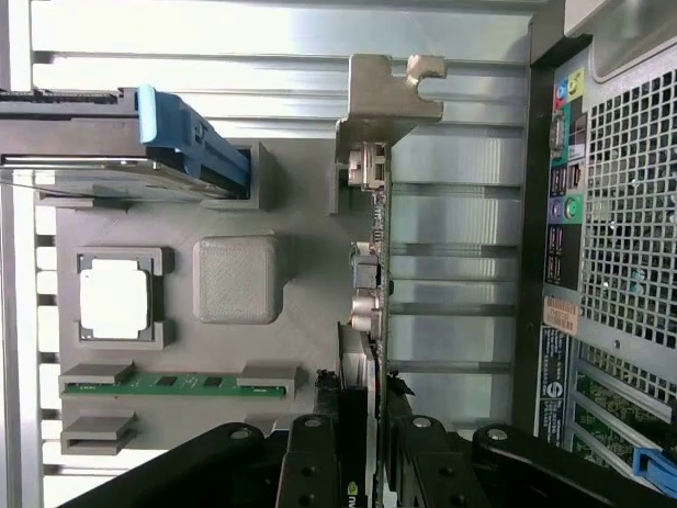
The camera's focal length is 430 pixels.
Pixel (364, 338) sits fifteen centimetres from the camera.
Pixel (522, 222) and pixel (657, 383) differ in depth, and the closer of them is pixel (657, 383).
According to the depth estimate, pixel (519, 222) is twenty-eight centimetres from the camera.
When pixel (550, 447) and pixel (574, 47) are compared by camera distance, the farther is pixel (574, 47).
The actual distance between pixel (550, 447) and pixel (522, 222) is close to twenty centimetres.
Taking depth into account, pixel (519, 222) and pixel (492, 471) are twenty-one centimetres apart.
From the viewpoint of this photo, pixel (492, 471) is ten centimetres away.
